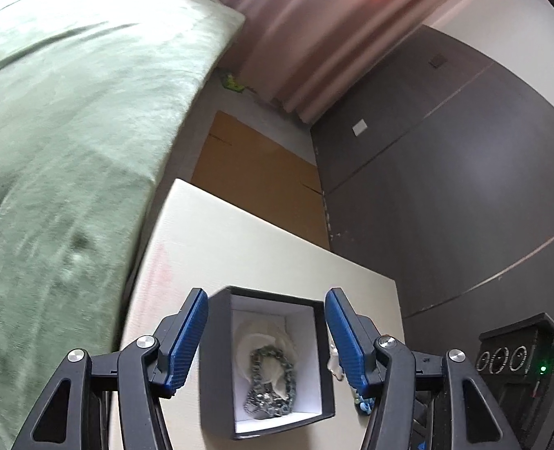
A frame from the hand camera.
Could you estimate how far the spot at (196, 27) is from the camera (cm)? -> Maybe 56.6 cm.
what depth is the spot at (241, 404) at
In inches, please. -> I'd say 7.1 in.
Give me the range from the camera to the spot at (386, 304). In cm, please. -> The spot at (386, 304) sits about 40.4 cm away.
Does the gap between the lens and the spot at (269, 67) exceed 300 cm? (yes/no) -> No
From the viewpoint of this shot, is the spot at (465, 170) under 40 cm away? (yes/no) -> No
